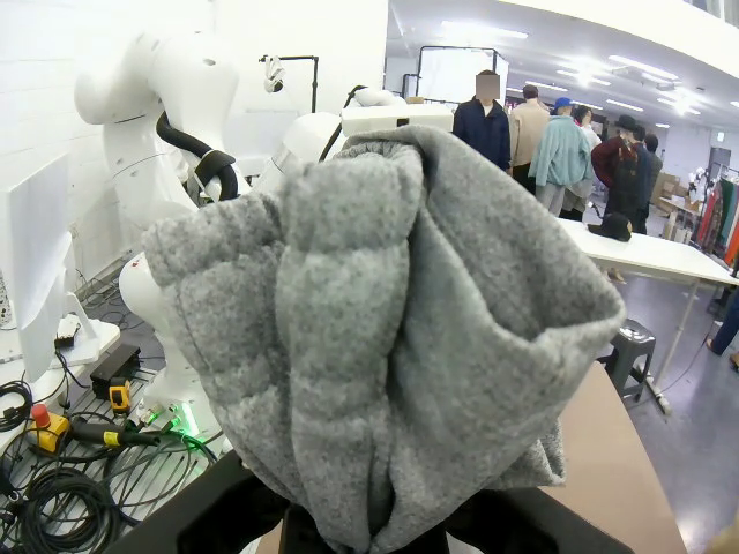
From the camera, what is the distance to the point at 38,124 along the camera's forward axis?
186.2 cm

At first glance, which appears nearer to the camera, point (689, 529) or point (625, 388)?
point (689, 529)

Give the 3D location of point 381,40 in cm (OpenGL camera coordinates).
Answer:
(10.8, 227.1, -341.1)

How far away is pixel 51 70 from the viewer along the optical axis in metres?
1.816

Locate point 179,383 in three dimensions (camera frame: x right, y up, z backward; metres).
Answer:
(-0.357, -0.182, -0.719)

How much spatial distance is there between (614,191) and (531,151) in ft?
2.866

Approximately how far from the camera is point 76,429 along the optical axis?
0.661 meters

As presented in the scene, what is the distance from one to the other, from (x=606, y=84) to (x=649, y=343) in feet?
16.246

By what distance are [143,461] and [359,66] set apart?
3.745 metres

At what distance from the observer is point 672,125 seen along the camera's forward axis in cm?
502.8

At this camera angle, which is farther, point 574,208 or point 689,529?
point 574,208

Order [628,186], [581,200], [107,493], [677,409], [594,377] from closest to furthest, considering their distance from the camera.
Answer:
[107,493] → [594,377] → [677,409] → [628,186] → [581,200]

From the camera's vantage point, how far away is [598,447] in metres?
0.599

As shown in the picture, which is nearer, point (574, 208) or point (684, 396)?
point (684, 396)

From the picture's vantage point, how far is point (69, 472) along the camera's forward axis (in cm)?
57.7

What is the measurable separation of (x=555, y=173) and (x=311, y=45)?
8.358ft

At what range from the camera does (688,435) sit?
172.2 centimetres

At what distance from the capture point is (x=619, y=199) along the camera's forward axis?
3294mm

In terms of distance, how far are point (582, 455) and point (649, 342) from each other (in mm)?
1719

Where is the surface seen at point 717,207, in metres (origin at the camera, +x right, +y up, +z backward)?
(3.891, 0.894, -3.462)

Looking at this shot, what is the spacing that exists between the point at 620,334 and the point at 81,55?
3787mm

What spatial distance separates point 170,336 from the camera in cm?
64.4

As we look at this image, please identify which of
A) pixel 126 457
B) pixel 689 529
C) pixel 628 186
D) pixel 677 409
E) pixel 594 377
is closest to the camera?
pixel 126 457
